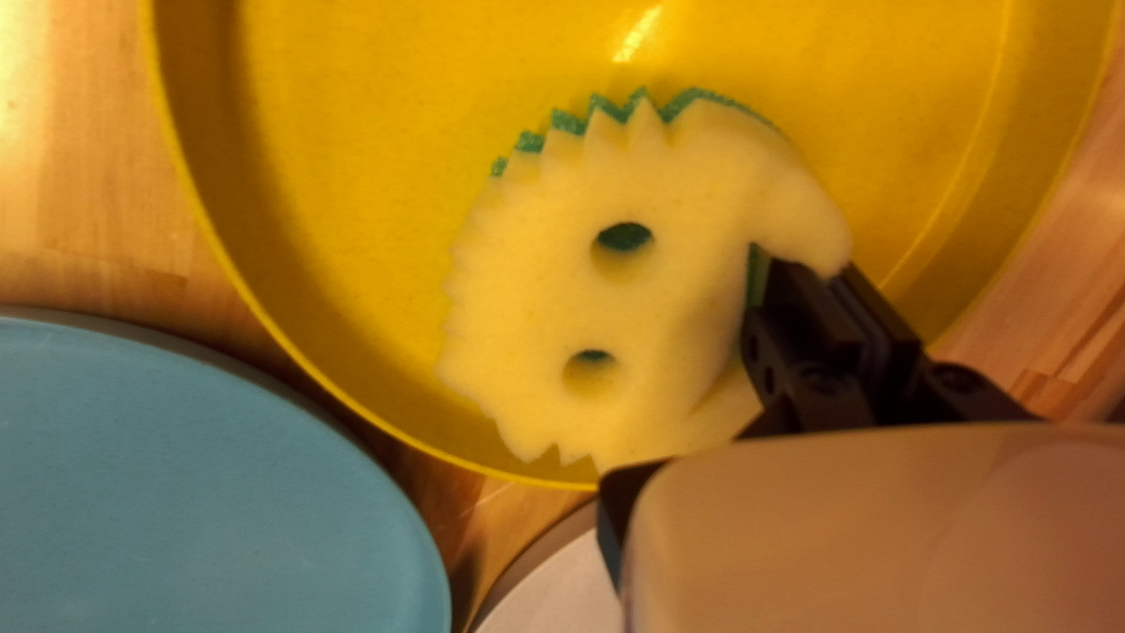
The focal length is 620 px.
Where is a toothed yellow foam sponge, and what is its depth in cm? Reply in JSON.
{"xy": [627, 205], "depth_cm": 13.6}
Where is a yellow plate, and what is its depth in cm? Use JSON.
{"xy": [349, 104], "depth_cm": 16.0}
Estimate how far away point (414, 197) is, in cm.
17.5
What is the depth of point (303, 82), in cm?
15.5
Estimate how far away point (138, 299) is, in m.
0.175
